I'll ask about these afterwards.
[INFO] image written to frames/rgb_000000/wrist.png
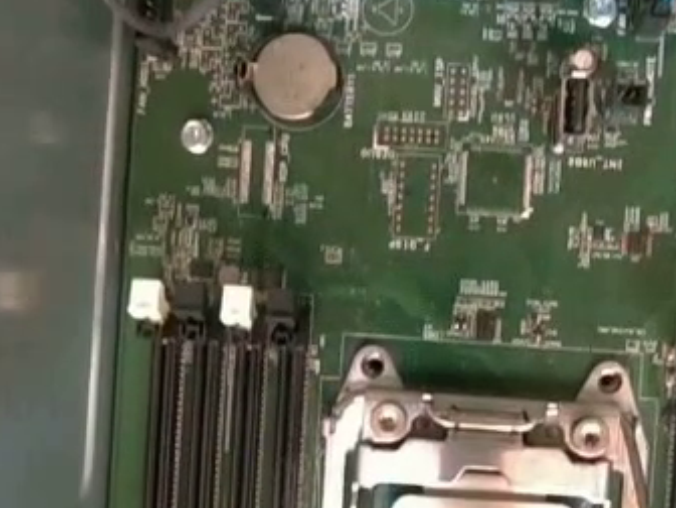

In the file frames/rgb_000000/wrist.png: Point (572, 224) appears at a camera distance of 18.5 cm.
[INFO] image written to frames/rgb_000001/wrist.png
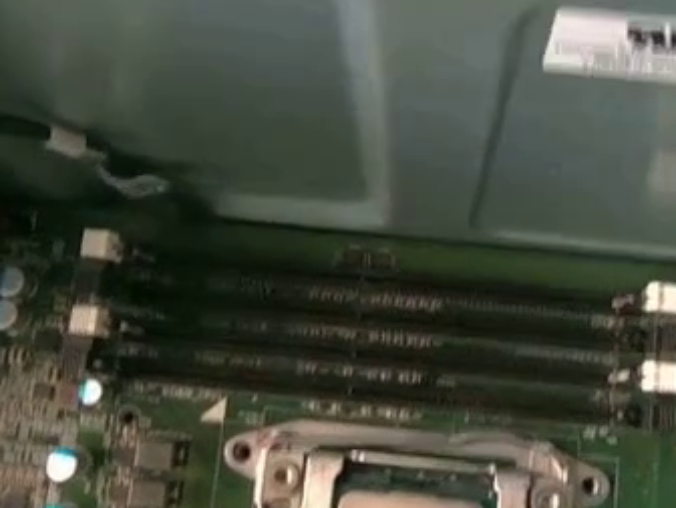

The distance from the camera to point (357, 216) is 22.0 cm.
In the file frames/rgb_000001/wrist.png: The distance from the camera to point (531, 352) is 21.2 cm.
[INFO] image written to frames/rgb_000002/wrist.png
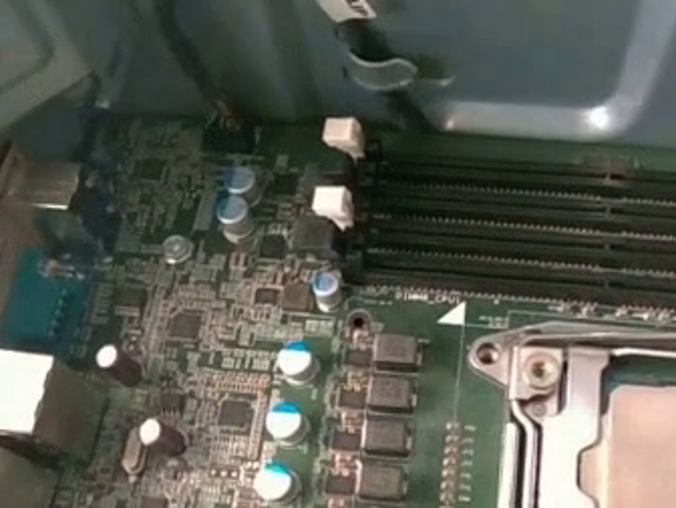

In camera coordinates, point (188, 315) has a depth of 20.3 cm.
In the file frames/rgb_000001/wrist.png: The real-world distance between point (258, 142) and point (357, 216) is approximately 4.6 cm.
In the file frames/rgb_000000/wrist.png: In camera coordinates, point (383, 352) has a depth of 18.8 cm.
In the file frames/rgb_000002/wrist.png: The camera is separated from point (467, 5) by 18.4 cm.
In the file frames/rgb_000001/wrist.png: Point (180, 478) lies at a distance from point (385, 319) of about 6.9 cm.
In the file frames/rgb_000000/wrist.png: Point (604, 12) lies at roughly 18.5 cm from the camera.
